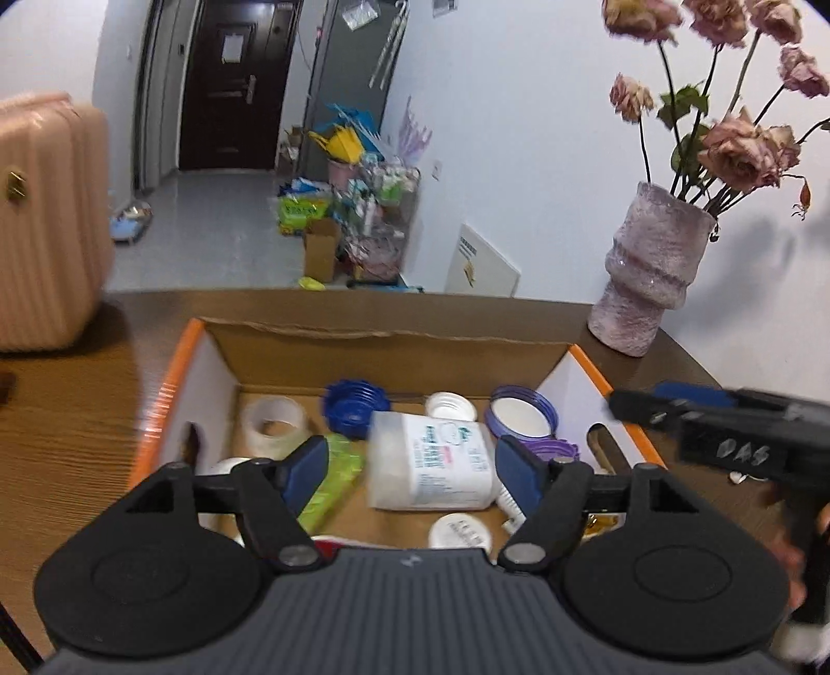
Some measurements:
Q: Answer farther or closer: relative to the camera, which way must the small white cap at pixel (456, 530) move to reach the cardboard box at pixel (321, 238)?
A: farther
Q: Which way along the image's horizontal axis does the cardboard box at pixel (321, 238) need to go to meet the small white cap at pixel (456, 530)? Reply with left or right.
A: right
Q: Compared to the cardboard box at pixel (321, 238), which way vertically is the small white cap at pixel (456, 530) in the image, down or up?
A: down
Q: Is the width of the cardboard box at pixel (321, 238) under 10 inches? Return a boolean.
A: True
